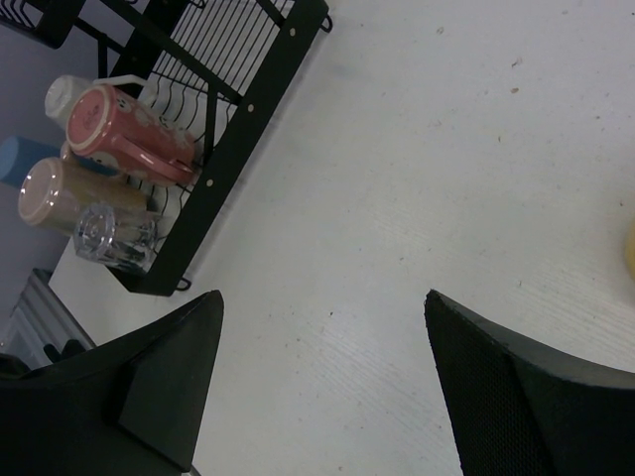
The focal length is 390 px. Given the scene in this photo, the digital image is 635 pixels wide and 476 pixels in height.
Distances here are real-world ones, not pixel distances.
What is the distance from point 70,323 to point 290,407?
410mm

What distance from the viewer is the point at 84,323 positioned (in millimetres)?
579

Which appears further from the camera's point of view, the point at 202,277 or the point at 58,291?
the point at 58,291

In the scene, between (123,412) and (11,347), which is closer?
(123,412)

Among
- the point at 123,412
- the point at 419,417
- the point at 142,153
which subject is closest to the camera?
the point at 123,412

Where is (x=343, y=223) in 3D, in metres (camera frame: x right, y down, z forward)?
(0.019, -0.021, 0.401)

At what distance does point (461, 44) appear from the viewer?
1.248 feet

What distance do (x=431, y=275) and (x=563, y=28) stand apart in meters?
0.245

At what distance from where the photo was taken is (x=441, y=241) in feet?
1.144

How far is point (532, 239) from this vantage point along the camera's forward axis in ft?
1.028

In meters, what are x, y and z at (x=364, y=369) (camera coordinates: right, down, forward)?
(0.036, 0.115, 0.357)

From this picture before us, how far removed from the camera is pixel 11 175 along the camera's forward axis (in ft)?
1.535

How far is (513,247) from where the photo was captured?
0.319 metres

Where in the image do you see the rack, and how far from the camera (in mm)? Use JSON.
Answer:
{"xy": [249, 110], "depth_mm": 428}

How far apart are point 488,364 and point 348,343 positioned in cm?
28.4

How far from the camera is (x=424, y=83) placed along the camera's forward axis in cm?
39.1

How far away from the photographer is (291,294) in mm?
412

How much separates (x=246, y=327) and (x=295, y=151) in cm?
20.8
